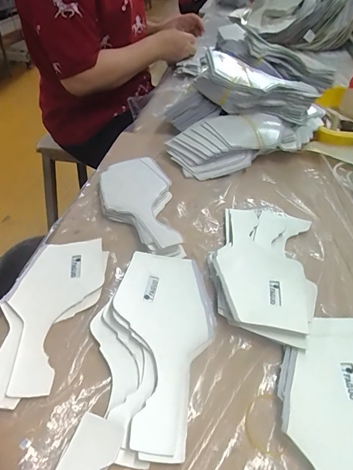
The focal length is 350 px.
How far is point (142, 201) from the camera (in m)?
0.47
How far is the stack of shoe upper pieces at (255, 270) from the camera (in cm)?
40.8
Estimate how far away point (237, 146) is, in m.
0.56
